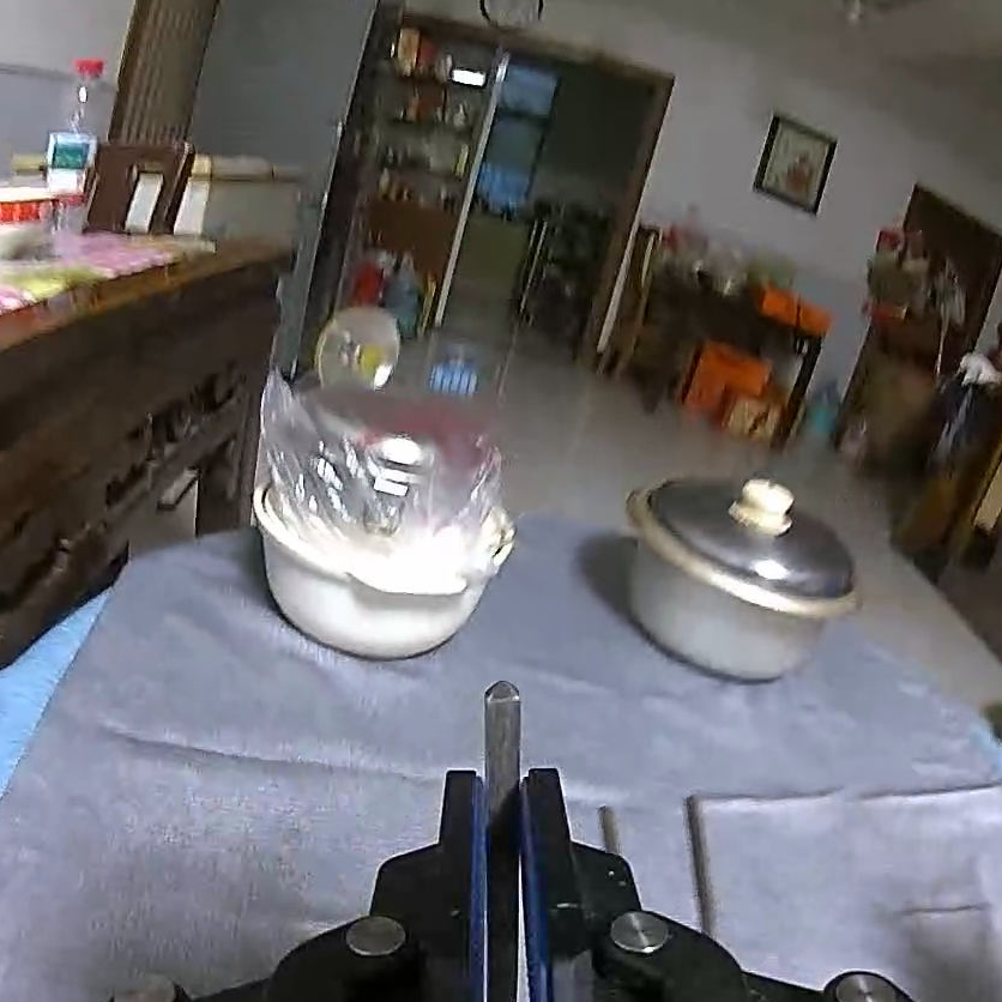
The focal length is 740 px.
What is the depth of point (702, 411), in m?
4.259
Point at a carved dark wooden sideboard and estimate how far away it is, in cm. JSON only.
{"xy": [7, 490], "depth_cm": 35.9}
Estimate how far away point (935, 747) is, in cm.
57.3
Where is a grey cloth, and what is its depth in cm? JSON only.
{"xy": [213, 788], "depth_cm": 36.3}
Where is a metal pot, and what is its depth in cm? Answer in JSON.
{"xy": [740, 583], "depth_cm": 52.6}
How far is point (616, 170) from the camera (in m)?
4.181
